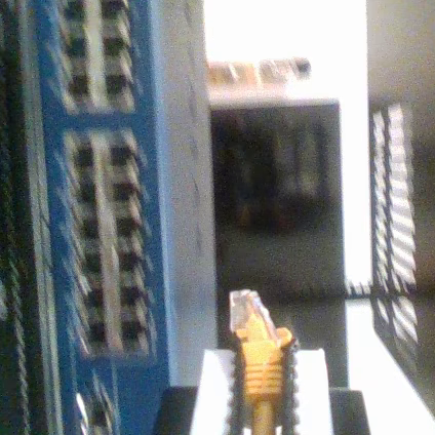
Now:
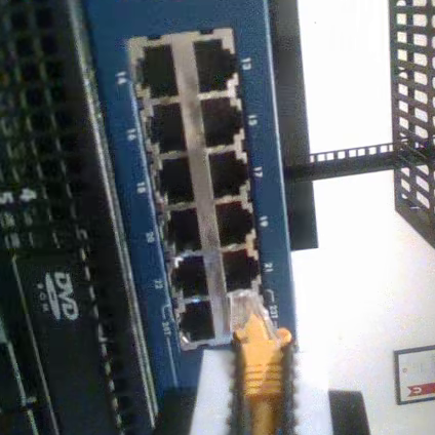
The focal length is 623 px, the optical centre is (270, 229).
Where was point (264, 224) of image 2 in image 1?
[150, 265]
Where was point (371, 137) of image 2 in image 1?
hidden
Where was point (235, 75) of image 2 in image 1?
[138, 162]
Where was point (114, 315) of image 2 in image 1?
[32, 315]
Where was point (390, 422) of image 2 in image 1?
out of view
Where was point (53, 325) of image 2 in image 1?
out of view
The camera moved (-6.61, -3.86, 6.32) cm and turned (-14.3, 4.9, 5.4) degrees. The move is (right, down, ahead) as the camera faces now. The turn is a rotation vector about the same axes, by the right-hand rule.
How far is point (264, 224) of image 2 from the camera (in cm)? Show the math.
In image 1: (150, 265)
Lens distortion: small
Corrected for the turn = (150, 265) rotated by (14.3, -4.9, -5.4) degrees = (88, 122)
Disparity in x = 88 - 264 = -176 px
Pixels from centre = 88 - 270 = -182 px
Depth = (focal length * move right - pixels from centre * move ahead) / disparity = (623 * (-6.61) - (-182) * 6.32) / (-176) = (-4118.03 - (-1150.24)) / (-176) = -2967.79 / (-176) = 16.9 cm
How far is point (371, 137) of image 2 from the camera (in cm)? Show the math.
In image 1: hidden, so can't triangulate
Depth by eye ≈ 208.5 cm
